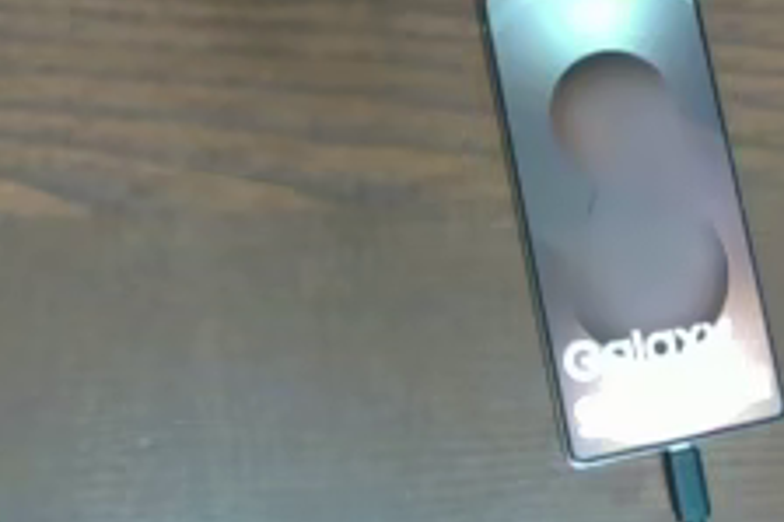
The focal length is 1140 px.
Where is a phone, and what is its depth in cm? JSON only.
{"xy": [600, 57], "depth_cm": 39.1}
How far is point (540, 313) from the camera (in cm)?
37.7
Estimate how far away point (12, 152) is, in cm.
36.0
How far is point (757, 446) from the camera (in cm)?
38.7
